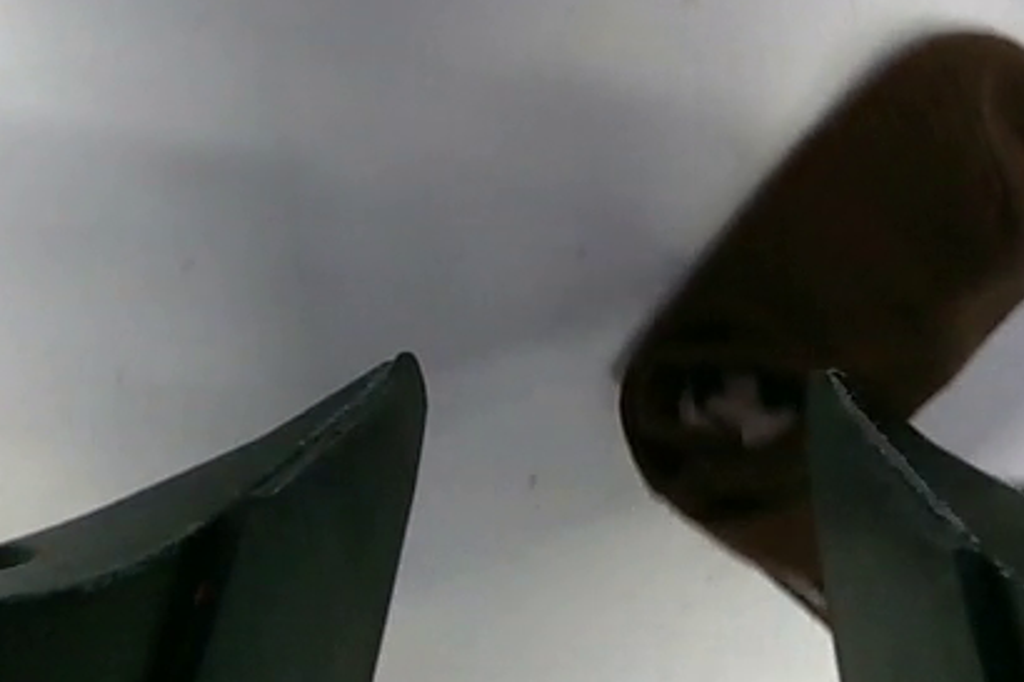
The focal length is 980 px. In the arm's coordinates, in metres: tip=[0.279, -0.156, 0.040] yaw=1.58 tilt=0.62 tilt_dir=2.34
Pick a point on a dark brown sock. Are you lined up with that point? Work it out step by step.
Dark brown sock: pixel (940, 191)
Spot straight below the gripper: (530, 289)
Error right in the picture ≈ 0.088 m
Error up in the picture ≈ 0.006 m
Picture right, in the arm's axes = (cos(yaw), sin(yaw)) = (cos(1.58), sin(1.58)) = (-0.009, 1.000)
Picture up, in the arm's axes = (-sin(yaw), cos(yaw)) = (-1.000, -0.009)
Move = error right · picture right + error up · picture up = 0.088 · (-0.009, 1.000) + 0.006 · (-1.000, -0.009) = (-0.007, 0.088) m
Target = tip + move = (0.279, -0.156) + (-0.007, 0.088) = (0.272, -0.068) m
Length of the move = √((-0.007)² + 0.088²) = 0.088 m
Lined up (within 0.02 m)? 0.088 ≥ 0.02, so no
